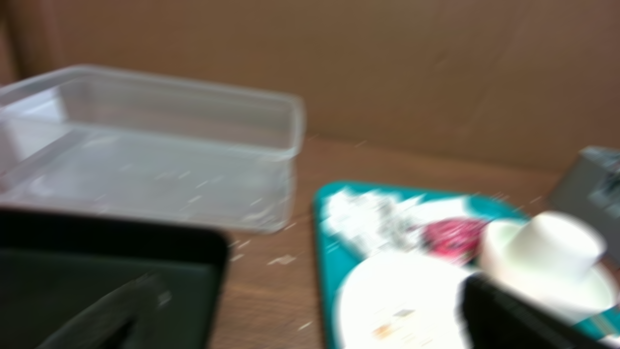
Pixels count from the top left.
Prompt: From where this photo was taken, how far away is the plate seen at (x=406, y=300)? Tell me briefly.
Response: 28.9 cm or so.

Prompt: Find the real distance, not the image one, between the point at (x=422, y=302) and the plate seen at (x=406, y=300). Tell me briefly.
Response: The distance is about 1.5 cm.

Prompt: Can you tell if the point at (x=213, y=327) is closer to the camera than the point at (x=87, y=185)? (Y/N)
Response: Y

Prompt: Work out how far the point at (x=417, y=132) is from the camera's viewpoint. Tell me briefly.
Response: About 61.7 cm from the camera.

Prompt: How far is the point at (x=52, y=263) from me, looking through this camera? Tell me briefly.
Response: About 27.7 cm from the camera.

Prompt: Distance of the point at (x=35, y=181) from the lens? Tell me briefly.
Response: The depth is 33.6 cm.

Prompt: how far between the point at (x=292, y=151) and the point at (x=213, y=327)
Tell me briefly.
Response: Roughly 16.5 cm in a straight line.

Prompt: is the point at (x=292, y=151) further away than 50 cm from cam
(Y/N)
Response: N

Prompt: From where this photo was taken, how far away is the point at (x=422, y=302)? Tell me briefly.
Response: Approximately 29.1 cm.

